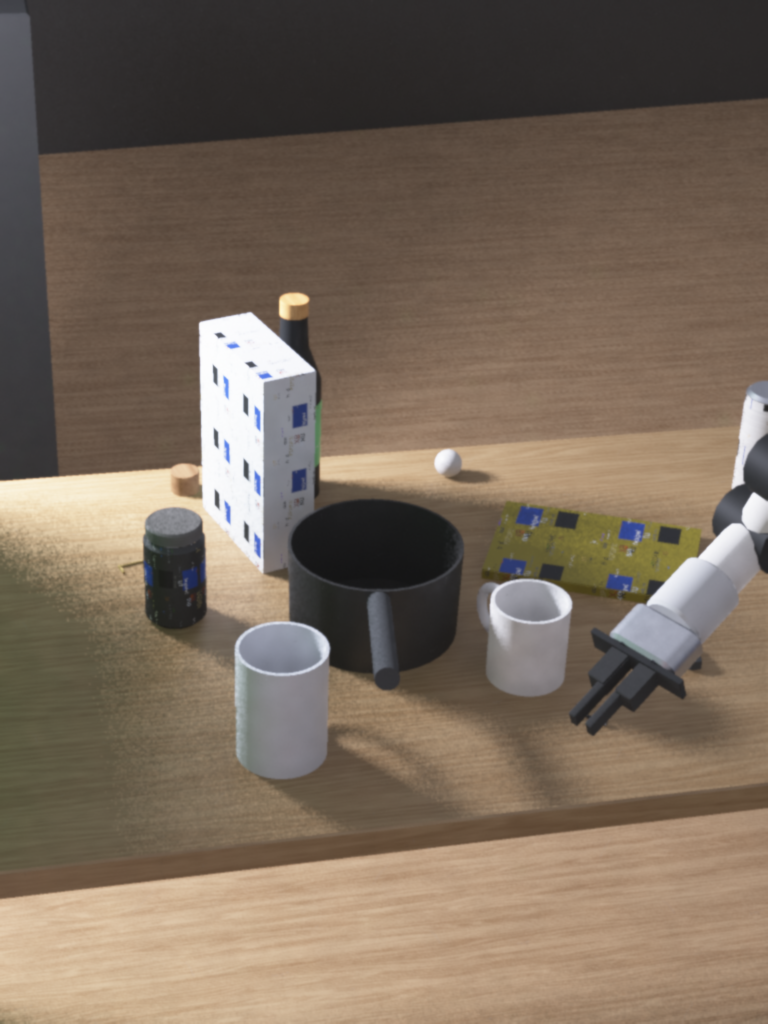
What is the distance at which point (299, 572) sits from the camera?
5.788 ft

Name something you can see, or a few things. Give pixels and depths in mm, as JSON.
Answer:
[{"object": "jar", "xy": [174, 568], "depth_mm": 1789}, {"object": "cylinder", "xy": [185, 480], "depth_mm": 2041}]

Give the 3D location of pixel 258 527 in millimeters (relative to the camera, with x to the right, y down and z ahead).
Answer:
(-128, 16, 1904)

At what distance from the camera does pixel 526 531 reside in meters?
1.992

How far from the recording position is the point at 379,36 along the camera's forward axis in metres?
5.281

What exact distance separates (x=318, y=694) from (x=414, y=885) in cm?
111.7

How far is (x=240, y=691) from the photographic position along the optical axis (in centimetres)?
161.5

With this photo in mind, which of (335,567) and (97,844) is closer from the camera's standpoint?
(97,844)

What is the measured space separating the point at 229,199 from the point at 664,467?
2956 millimetres

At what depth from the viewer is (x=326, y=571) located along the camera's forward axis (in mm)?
1892

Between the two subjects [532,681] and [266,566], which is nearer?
[532,681]

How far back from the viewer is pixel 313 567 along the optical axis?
73.86 inches

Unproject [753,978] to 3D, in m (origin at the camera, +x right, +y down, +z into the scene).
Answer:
(0.498, 0.629, 2.524)

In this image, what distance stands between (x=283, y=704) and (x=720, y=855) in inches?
52.05

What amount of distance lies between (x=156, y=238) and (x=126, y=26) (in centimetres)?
74.2

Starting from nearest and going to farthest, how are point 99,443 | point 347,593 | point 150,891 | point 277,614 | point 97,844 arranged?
point 97,844, point 347,593, point 277,614, point 150,891, point 99,443

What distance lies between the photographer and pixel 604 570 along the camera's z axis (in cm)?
193.0

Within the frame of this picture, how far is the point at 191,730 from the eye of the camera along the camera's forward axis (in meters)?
1.694
